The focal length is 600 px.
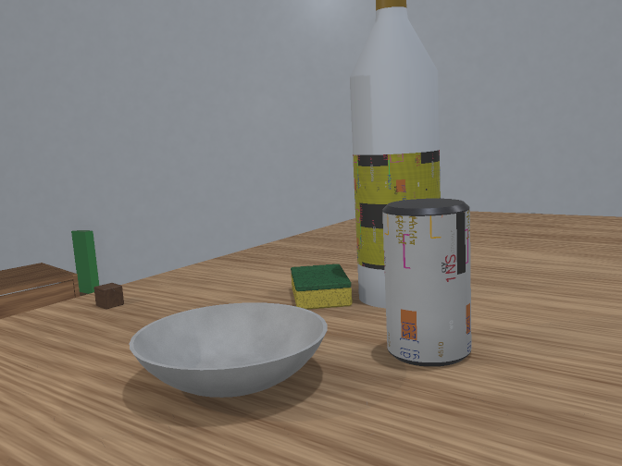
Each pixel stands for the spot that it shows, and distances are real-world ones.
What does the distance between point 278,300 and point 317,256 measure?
0.724 feet

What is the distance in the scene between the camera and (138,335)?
0.455m

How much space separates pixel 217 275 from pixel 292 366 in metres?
0.404

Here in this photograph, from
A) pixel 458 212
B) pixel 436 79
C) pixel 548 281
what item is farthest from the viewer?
pixel 548 281

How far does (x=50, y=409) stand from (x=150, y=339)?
0.283 feet

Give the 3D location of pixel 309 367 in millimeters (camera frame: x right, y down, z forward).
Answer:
(-1, 106, 472)

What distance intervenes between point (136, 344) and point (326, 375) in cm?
14.4

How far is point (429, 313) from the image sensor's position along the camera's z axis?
452mm

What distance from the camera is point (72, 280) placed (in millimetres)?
1793

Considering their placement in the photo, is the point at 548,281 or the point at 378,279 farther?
the point at 548,281

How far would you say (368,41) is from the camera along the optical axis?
597 mm

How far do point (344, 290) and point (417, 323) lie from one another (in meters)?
0.173

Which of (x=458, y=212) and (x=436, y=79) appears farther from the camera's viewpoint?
(x=436, y=79)

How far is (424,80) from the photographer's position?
1.895 ft

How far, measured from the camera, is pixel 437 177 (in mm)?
607

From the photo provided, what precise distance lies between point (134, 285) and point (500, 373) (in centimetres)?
48.5

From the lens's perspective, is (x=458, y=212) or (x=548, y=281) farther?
(x=548, y=281)

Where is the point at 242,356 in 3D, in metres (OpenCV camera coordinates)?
(-0.057, 0.101, 0.491)

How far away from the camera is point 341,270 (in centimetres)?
67.4

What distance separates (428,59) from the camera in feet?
1.927

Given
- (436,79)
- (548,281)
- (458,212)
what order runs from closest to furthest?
(458,212) → (436,79) → (548,281)

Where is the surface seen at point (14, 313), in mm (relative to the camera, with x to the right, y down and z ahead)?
(-835, 228, 1663)

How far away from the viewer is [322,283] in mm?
623
